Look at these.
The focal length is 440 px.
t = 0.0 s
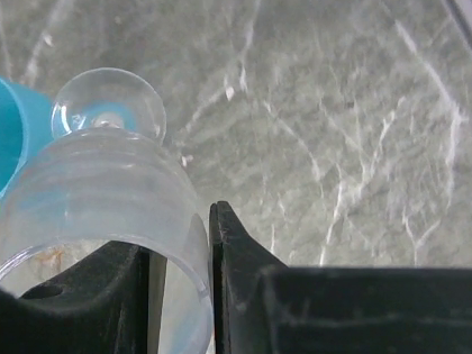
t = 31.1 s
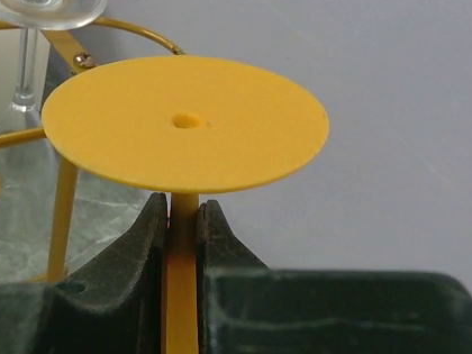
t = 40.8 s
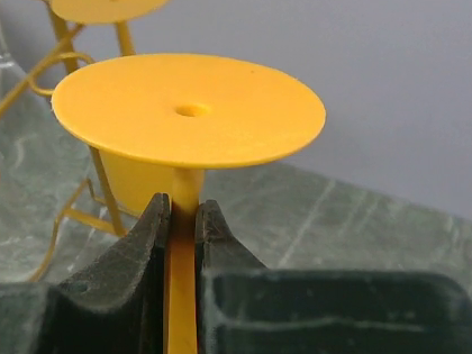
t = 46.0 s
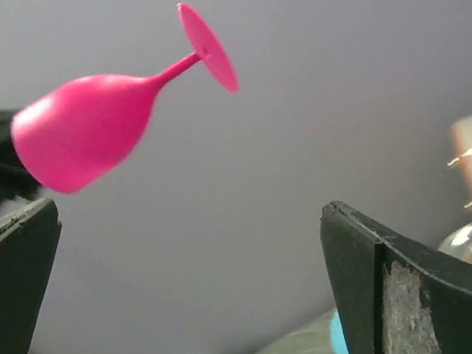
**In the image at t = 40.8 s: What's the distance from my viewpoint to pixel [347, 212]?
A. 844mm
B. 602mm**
B

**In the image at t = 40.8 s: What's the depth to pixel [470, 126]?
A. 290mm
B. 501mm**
B

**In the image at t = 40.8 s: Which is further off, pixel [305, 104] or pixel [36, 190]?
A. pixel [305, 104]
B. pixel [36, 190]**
B

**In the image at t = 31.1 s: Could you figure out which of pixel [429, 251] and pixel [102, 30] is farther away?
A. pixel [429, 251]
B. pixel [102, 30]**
B

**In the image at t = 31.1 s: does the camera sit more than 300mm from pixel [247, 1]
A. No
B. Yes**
B

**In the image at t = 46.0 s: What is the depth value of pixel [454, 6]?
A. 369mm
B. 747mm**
B

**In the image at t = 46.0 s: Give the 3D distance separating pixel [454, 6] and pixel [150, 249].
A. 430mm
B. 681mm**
B

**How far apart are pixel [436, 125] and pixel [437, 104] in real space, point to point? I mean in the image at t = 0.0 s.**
17mm

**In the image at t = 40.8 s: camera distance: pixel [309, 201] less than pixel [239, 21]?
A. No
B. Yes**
A

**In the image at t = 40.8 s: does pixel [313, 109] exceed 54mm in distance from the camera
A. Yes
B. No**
A

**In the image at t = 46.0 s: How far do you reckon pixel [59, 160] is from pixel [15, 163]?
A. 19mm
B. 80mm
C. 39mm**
B

